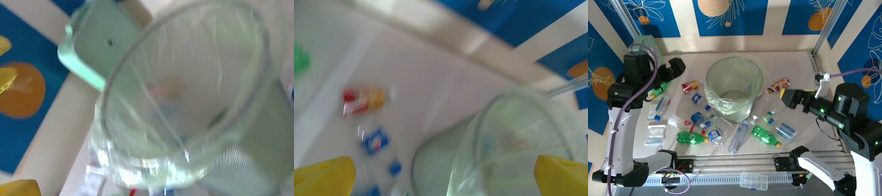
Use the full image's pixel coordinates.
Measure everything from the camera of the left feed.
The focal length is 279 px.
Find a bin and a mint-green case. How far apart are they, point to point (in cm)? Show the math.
Bin: at (260, 130), depth ≈ 35.0 cm
Mint-green case: at (94, 45), depth ≈ 84.7 cm
Gap in the image plane ≈ 40.1 cm
Depth gap = 84.7 - 35.0 = 49.7 cm
Distance = √(gap in the image plane² + depth gap²) = √(40.1² + 49.7²) = 63.9 cm
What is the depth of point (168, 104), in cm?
53.5
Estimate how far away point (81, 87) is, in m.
0.977
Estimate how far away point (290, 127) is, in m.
0.420
